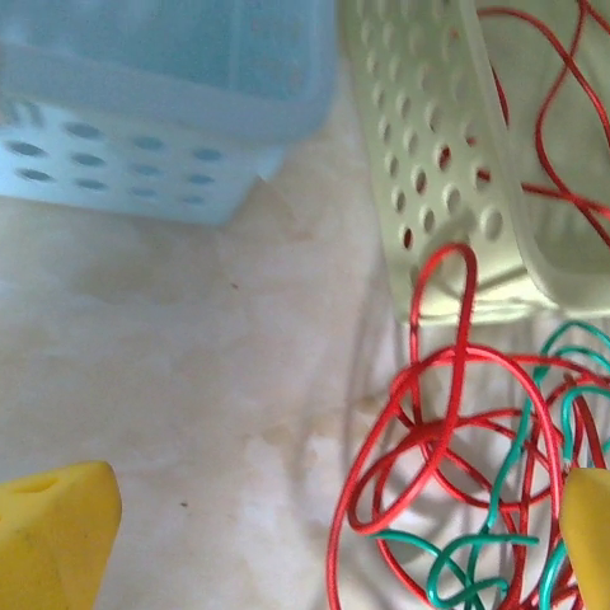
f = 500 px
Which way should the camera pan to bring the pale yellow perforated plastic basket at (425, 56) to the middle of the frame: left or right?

right

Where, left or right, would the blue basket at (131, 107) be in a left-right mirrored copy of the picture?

right

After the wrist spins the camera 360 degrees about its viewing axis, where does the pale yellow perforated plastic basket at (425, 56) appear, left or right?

right

